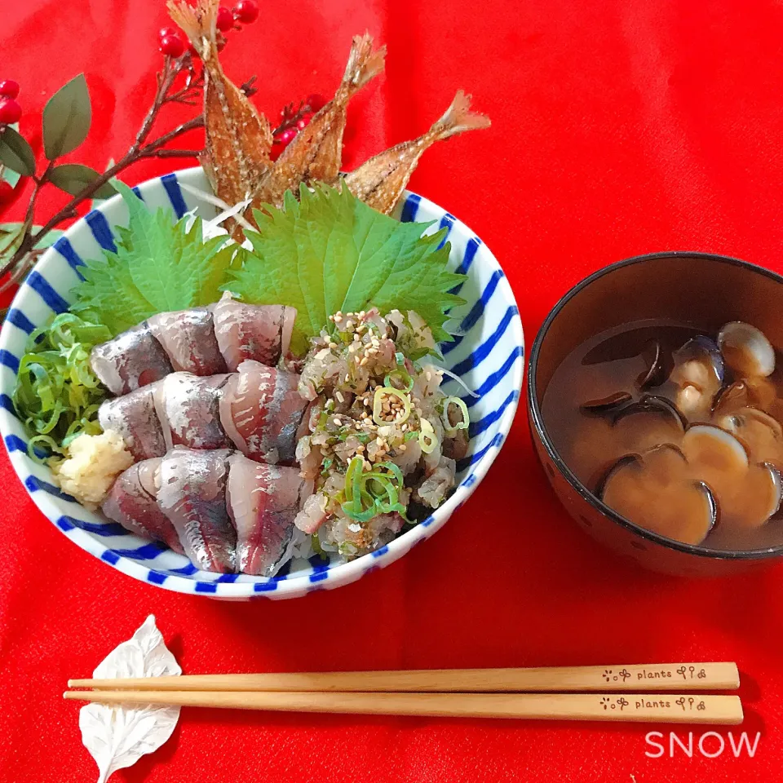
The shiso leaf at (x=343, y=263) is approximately 7.5 cm in width.
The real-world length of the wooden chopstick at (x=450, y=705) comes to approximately 20.9 cm.
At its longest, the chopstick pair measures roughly 20.9 cm.
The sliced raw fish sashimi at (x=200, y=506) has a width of 1.9 cm.
